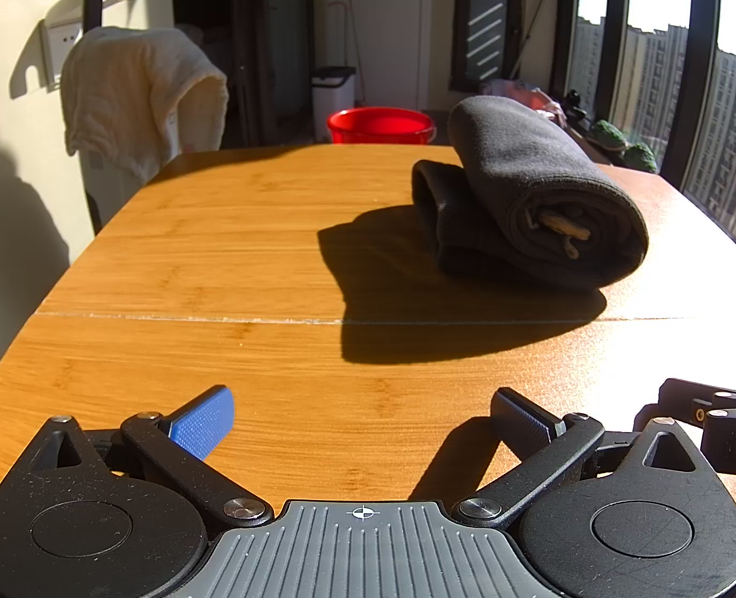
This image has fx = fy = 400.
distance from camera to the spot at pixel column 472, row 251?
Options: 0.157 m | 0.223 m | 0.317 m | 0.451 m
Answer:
0.223 m
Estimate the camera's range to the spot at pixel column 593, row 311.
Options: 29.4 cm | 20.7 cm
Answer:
20.7 cm
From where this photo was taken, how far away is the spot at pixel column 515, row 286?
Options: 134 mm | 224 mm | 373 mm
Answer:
224 mm
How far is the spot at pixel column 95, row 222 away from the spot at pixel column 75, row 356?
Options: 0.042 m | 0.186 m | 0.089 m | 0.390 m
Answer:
0.390 m
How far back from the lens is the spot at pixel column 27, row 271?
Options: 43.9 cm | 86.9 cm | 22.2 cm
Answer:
43.9 cm
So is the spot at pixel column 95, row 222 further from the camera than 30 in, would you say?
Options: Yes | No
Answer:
No
